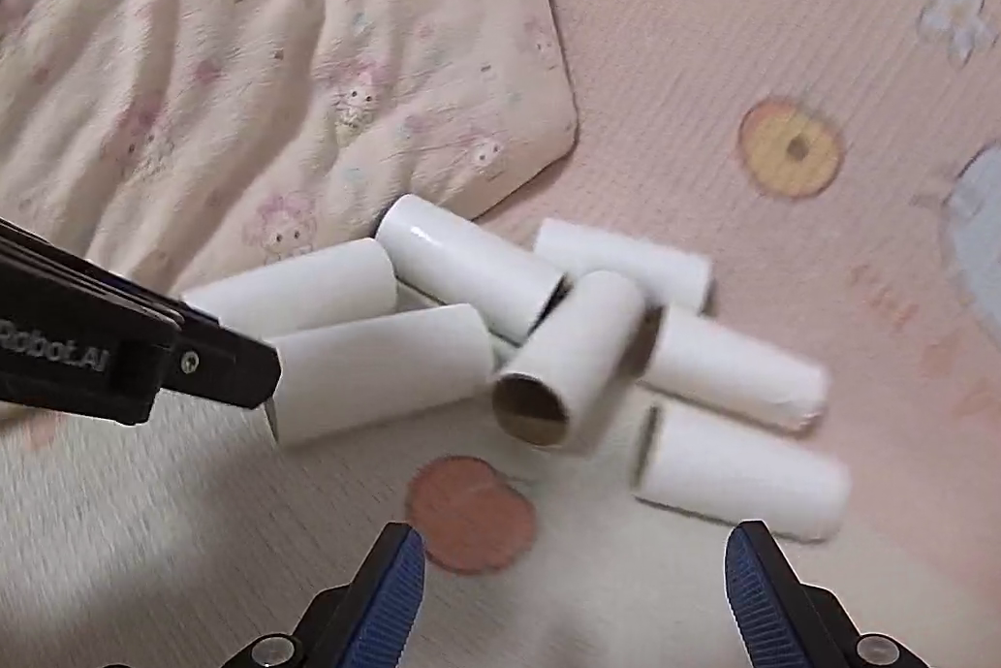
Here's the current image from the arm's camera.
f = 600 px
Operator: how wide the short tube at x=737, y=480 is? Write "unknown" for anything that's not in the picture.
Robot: 45 mm
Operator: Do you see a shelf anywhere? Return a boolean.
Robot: false
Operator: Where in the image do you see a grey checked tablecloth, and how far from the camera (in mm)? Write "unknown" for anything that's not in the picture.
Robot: unknown
